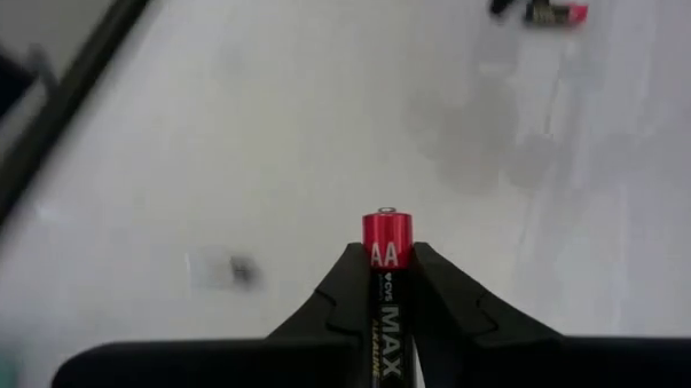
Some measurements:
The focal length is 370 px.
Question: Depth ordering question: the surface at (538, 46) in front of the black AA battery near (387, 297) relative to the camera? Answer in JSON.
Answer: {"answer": false}

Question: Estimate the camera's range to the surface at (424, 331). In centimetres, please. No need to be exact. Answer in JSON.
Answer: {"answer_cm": 8}

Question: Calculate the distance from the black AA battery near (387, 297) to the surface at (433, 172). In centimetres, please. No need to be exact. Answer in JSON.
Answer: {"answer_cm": 20}

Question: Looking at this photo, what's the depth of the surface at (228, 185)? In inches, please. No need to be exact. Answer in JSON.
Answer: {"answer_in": 12}

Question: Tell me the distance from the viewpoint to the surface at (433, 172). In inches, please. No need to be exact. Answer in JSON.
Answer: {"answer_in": 11}

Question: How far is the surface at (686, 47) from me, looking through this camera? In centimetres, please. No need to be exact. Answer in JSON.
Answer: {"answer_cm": 29}

